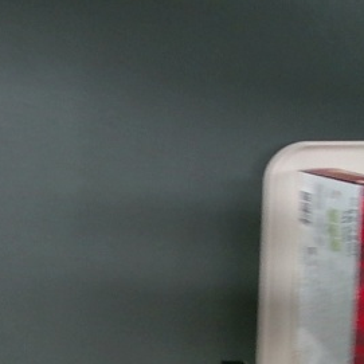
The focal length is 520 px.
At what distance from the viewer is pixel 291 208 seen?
466 millimetres

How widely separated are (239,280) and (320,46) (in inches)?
8.20

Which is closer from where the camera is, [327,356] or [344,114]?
[327,356]

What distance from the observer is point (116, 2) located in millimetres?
424

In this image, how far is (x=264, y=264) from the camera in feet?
1.531

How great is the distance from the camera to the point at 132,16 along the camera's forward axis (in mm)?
427

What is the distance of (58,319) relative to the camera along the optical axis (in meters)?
0.440

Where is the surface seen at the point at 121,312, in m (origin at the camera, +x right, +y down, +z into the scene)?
(-0.053, 0.114, 0.450)

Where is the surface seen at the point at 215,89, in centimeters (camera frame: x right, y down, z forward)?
(2.6, -7.7, 44.6)

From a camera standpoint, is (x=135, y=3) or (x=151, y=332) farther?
(x=151, y=332)

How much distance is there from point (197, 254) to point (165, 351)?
3.59 inches

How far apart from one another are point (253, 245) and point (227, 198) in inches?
1.87

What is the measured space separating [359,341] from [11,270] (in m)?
0.275

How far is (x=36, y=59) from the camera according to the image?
41.7cm

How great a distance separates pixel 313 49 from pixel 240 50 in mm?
61

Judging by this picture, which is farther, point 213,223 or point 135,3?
point 213,223

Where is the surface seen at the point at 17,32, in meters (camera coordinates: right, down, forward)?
(-0.133, -0.121, 0.412)

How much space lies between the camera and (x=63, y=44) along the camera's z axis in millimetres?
420

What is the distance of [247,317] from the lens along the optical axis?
47.1 cm

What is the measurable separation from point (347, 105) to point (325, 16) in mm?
75

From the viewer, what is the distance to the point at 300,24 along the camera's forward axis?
0.452 m
